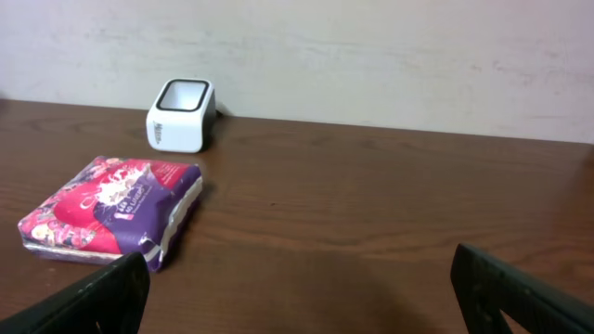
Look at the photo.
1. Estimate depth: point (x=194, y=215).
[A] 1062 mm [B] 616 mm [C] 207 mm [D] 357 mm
[D] 357 mm
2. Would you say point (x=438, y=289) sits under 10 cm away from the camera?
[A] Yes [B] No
[B] No
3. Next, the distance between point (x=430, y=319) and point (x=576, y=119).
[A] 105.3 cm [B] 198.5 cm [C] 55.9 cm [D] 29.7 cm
[C] 55.9 cm
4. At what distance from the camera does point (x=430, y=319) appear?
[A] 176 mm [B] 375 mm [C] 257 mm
[C] 257 mm
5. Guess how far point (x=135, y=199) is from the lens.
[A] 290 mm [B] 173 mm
[A] 290 mm
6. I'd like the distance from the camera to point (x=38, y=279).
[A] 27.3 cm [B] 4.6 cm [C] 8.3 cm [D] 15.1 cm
[A] 27.3 cm
